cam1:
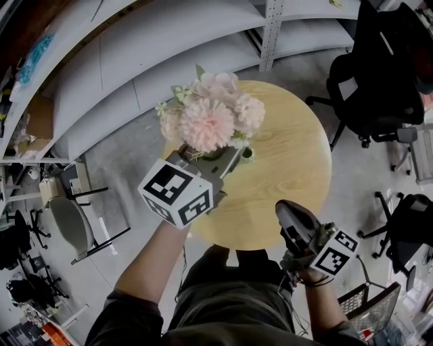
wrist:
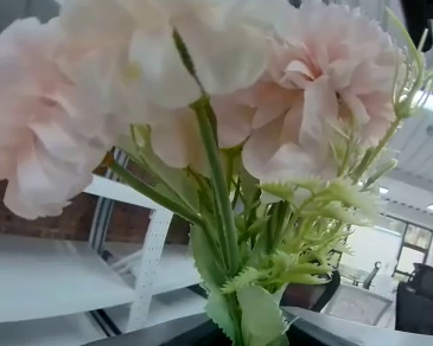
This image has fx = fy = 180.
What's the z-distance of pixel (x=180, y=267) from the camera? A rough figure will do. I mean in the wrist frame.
Pixel (x=180, y=267) sits about 1.1 m away.
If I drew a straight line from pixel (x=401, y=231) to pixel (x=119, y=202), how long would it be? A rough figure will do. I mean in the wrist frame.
roughly 5.9 m
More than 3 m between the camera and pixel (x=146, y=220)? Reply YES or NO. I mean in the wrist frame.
NO
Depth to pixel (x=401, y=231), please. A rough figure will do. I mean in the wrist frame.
Pixel (x=401, y=231) sits about 3.0 m away.
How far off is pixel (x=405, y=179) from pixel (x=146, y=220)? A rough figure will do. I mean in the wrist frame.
Approximately 4.0 m.
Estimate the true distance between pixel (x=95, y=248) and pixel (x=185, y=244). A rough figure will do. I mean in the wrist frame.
Best guess: 0.9 m.
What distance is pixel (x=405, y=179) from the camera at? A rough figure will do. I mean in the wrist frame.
I'd estimate 2.2 m.
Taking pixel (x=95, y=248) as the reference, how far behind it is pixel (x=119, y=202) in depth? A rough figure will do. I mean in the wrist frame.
Around 0.2 m, I think.
